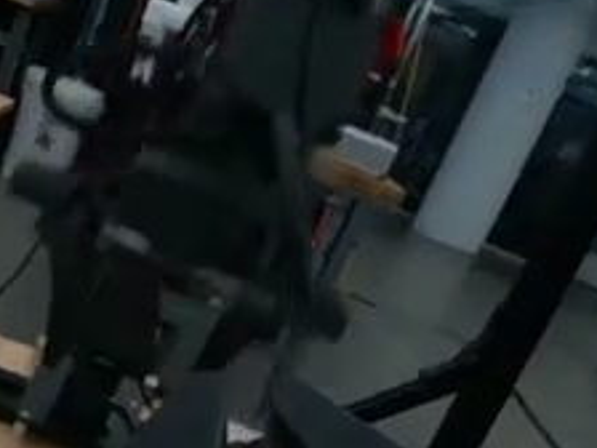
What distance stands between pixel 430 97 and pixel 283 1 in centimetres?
528.2

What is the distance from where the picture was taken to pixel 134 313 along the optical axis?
791 millimetres

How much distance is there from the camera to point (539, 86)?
5584mm

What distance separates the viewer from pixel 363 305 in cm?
480.5

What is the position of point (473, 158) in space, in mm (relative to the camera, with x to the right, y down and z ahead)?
(1058, -398, 5657)

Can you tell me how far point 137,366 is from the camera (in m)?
0.807

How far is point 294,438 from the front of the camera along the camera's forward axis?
9.1 centimetres

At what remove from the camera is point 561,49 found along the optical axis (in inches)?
218.54

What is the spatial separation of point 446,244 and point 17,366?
4.990m

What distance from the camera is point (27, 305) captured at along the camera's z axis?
3.180 meters

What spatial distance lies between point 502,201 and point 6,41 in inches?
125.50

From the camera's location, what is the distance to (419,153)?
5661 mm

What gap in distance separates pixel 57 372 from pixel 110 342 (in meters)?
0.095

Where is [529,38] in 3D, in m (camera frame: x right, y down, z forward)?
(1.350, -1.103, 5.525)

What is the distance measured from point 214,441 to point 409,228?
591.8cm

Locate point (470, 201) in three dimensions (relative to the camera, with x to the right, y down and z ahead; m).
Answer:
(1.054, -0.133, 5.705)

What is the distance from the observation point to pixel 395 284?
5288 millimetres
